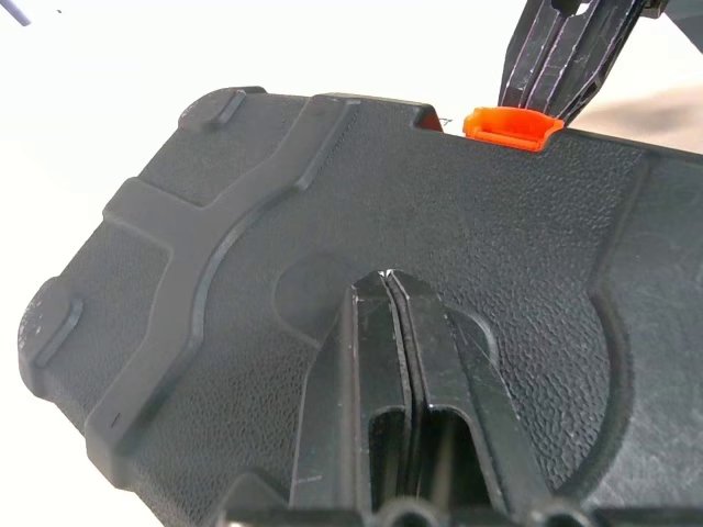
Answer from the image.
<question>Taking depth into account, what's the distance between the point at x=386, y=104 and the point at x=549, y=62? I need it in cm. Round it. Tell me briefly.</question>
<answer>roughly 5 centimeters</answer>
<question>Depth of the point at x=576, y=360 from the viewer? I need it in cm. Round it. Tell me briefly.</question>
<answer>9 centimeters or so.</answer>
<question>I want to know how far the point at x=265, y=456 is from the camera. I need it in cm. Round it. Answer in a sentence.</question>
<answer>The point at x=265, y=456 sits about 10 centimeters away.</answer>
